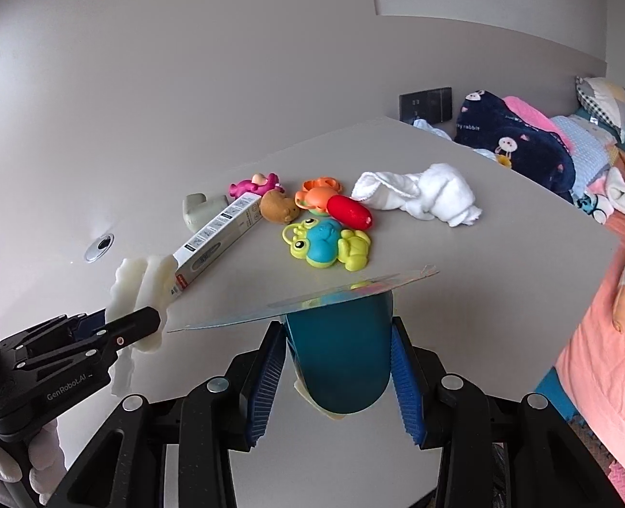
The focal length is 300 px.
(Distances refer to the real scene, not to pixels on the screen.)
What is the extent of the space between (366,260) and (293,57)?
0.367 metres

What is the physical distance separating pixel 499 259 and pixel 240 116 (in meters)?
0.419

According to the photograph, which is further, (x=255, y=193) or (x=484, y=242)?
(x=255, y=193)

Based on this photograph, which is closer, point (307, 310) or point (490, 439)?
point (490, 439)

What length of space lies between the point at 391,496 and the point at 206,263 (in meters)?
0.271

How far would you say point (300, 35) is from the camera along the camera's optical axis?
0.386m

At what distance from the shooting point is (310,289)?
10.22 inches

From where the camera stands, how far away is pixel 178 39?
31.0 centimetres

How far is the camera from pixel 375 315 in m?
0.103

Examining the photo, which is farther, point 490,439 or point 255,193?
point 255,193

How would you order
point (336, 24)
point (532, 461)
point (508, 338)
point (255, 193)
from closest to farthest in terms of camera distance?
point (532, 461) < point (508, 338) < point (255, 193) < point (336, 24)

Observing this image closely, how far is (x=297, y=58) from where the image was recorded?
41.1 cm

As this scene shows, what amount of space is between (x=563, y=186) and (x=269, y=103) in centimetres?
57.3

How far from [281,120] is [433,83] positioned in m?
0.377

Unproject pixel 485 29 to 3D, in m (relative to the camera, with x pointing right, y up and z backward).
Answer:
(0.444, 0.603, -0.512)

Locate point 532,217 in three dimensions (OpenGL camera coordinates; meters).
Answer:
(0.252, 0.043, -0.270)

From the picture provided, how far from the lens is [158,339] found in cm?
18.4

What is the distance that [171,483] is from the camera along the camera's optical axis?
149 millimetres

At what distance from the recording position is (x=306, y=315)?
9.9 cm

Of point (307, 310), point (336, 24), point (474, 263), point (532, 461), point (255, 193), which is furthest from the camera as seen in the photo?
point (336, 24)

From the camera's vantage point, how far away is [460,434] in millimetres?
52

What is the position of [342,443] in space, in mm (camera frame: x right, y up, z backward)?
(17, -122, -162)

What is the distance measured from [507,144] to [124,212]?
722 mm
